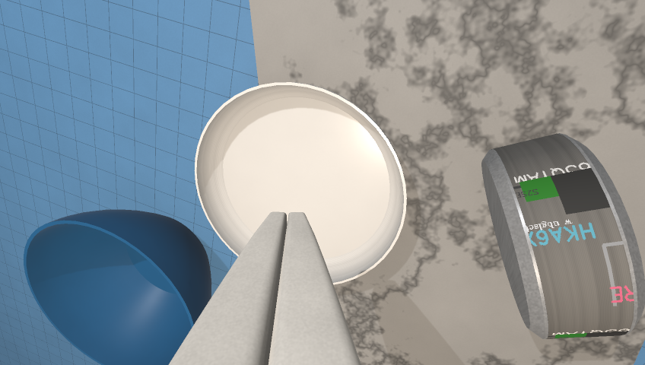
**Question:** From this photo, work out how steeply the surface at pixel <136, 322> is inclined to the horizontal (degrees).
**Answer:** 63

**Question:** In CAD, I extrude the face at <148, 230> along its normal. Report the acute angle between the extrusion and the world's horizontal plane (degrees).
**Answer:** 17

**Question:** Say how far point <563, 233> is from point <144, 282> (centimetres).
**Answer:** 30.9

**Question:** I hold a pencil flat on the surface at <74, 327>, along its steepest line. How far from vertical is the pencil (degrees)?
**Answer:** 9

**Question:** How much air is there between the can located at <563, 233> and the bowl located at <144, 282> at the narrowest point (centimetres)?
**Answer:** 17.9

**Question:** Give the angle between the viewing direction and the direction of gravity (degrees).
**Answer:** 28

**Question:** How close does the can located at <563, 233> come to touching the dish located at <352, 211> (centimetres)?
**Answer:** 3.8

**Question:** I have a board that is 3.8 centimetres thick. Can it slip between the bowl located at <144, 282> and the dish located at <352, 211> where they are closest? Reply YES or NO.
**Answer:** NO.

